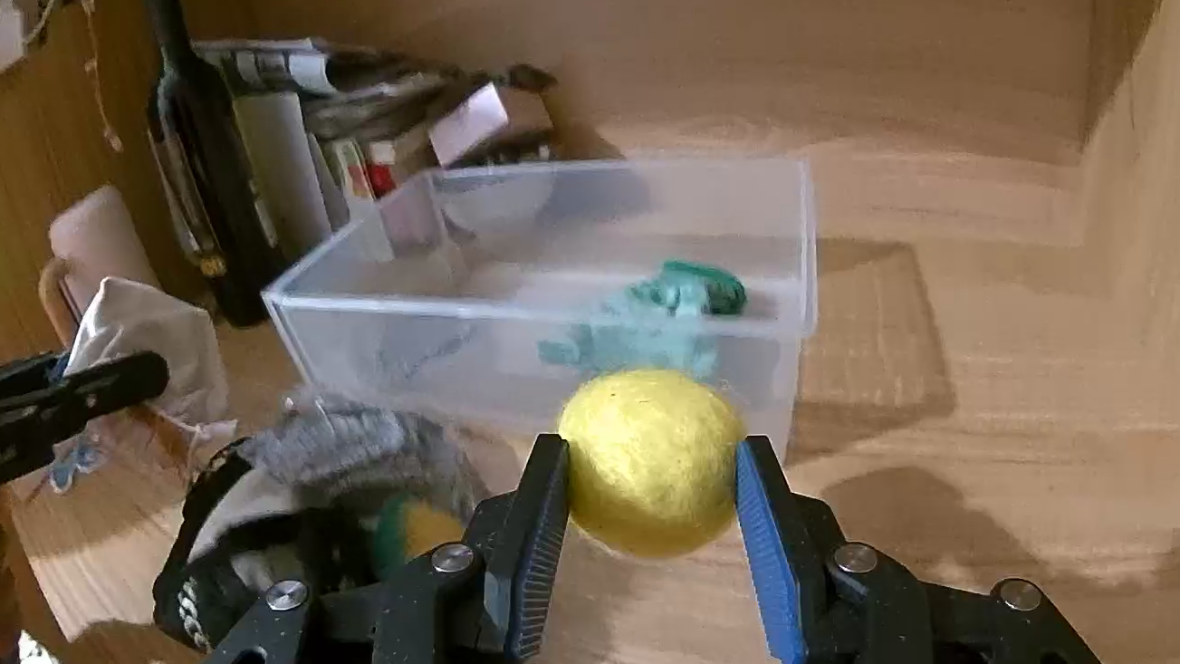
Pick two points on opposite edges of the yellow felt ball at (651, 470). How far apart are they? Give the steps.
Actual size ≈ 4.4 cm
Edge pixels: (651, 370), (651, 556)
Apparent size = 556 − 370 = 186 px
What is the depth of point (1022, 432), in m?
0.214
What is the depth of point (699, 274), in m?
0.304
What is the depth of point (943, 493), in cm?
19.8
